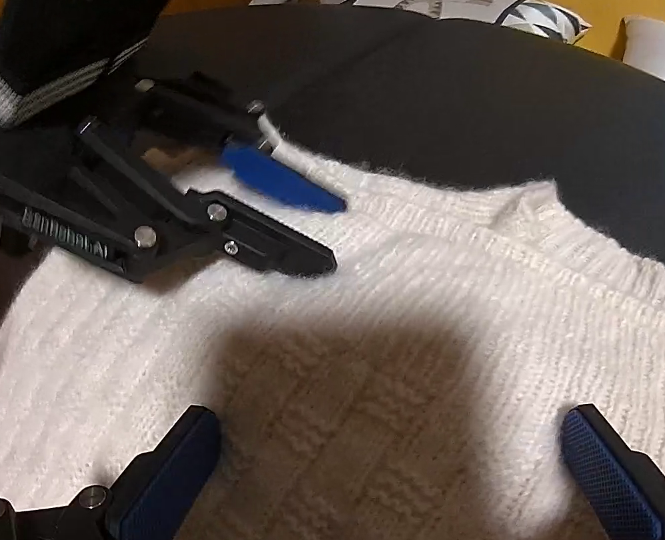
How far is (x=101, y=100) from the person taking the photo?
0.12 metres

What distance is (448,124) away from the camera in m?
0.26

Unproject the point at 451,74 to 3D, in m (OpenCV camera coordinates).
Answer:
(0.093, -0.164, 0.303)

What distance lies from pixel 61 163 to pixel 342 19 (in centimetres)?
43.9

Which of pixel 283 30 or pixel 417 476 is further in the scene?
pixel 283 30

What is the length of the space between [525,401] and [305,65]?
35.2 cm

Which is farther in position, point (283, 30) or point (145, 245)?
point (283, 30)

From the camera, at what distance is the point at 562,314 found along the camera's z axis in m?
0.14

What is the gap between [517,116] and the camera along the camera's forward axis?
0.829 feet

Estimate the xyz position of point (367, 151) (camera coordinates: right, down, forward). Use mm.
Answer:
(21, -75, 252)

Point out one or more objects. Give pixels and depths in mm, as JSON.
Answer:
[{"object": "dark round table", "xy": [530, 114], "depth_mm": 253}]

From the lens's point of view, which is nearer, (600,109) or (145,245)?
(145,245)

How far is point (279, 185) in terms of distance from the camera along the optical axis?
16.9 cm

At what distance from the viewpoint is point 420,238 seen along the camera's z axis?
18.3 centimetres

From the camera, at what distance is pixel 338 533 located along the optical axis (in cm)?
11.0

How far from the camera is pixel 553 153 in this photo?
8.81 inches

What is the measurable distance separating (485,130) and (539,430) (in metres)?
0.20

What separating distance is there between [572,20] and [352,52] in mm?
621
